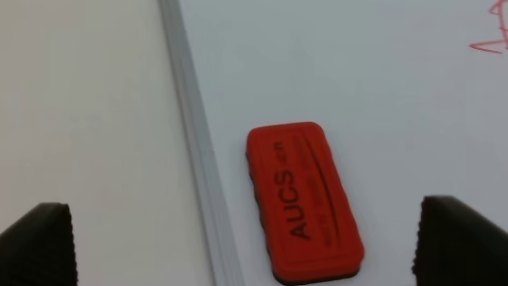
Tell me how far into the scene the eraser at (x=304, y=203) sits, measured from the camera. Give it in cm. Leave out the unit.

37.9

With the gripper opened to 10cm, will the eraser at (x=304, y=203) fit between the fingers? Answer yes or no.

Yes

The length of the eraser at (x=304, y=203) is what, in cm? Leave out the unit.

11.1

